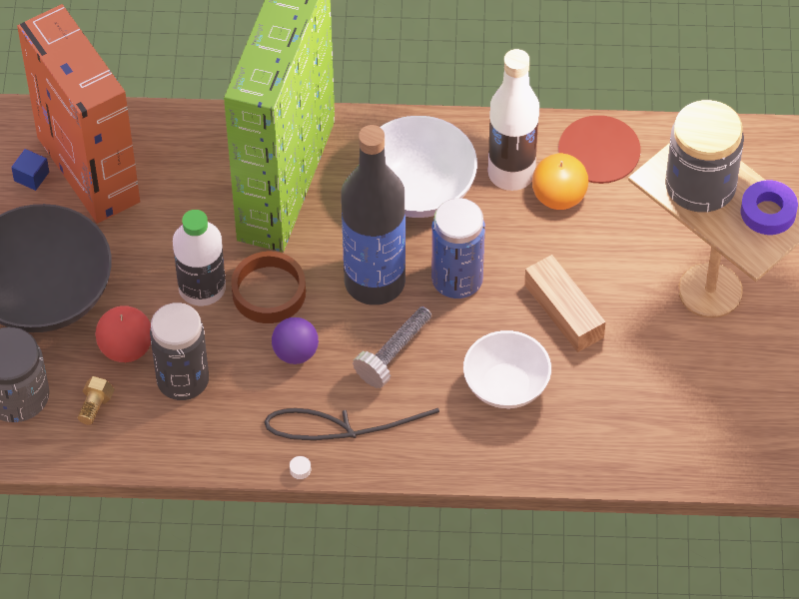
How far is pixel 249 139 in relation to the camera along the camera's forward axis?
349.2 centimetres

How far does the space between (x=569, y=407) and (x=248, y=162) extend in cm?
48.6

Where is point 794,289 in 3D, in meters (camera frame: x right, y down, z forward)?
(0.487, -0.013, 3.644)

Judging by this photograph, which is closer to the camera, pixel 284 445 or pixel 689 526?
pixel 284 445

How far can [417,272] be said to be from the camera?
144.08 inches

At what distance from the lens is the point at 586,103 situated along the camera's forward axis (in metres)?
4.832

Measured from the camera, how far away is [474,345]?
3.555 meters

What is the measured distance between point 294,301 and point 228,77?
4.328 feet

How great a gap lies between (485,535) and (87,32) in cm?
115.1

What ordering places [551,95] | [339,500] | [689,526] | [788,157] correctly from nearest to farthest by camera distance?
[339,500] → [788,157] → [689,526] → [551,95]

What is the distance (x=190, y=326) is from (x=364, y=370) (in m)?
0.228

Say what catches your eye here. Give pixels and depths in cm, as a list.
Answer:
- cube [30,169]: 370.8 cm
- jar [179,351]: 346.6 cm

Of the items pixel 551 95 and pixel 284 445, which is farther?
pixel 551 95

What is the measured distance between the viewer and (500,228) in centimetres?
369.5

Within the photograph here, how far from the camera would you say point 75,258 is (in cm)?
365.7

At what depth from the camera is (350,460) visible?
11.526 ft

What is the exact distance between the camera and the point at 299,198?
3.687 metres

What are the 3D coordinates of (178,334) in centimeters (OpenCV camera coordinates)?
(-25.9, 4.1, 345.8)
